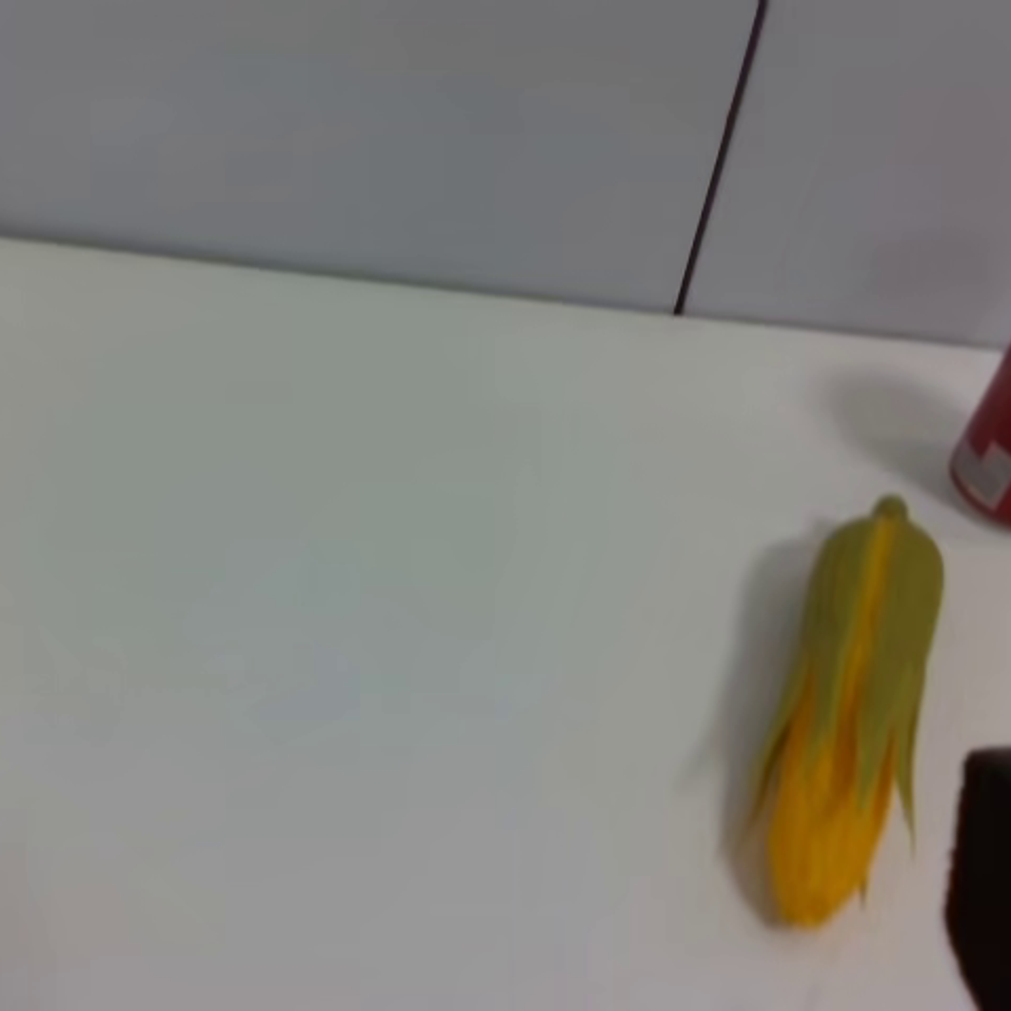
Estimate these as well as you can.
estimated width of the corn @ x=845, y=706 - 4.5 cm
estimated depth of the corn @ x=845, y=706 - 41.2 cm
